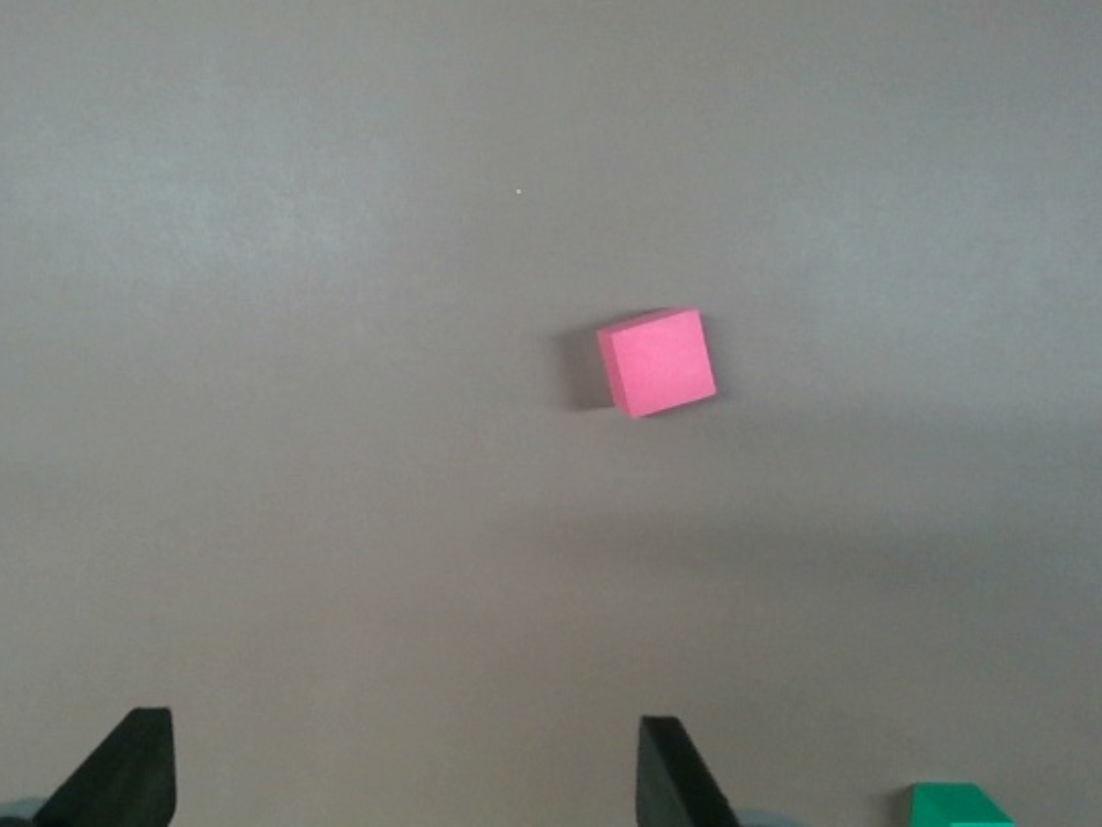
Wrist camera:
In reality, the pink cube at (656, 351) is 6.6 centimeters wide.
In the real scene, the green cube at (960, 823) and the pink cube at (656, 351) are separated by 44.1 centimeters, point to point.
